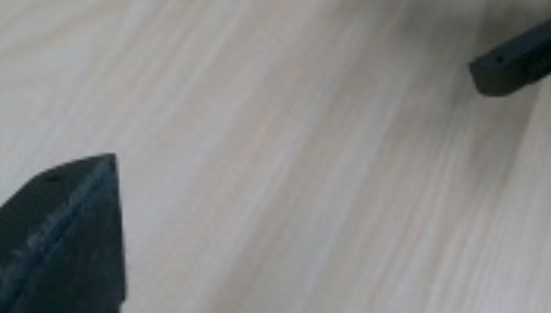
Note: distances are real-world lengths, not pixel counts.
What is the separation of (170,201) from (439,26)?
0.177 meters

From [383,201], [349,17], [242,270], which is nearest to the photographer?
[242,270]

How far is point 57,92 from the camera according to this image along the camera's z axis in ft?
0.884

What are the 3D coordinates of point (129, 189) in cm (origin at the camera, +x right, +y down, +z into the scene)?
(-5.3, 1.2, 25.1)

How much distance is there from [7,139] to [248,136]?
0.090 metres

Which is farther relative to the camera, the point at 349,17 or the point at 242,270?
the point at 349,17

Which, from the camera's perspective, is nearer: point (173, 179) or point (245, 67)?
point (173, 179)

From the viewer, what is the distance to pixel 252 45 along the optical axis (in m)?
0.309

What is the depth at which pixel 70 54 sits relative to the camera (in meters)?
0.283

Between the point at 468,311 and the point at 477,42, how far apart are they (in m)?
0.155

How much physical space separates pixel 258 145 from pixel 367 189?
0.156ft

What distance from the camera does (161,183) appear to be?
0.834 ft

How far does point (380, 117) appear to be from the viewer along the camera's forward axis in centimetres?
29.9

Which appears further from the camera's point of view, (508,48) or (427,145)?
(427,145)

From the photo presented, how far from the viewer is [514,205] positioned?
28.4cm

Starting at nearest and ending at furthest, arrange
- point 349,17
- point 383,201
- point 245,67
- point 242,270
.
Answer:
1. point 242,270
2. point 383,201
3. point 245,67
4. point 349,17

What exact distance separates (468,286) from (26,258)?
8.31 inches

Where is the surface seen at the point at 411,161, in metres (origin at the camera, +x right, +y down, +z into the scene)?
(0.058, 0.002, 0.287)

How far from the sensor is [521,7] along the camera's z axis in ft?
1.217

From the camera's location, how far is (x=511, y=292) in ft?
0.843

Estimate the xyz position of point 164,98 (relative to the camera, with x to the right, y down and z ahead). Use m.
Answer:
(-0.045, -0.024, 0.279)

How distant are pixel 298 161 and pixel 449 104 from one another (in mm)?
85

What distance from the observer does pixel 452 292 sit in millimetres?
251
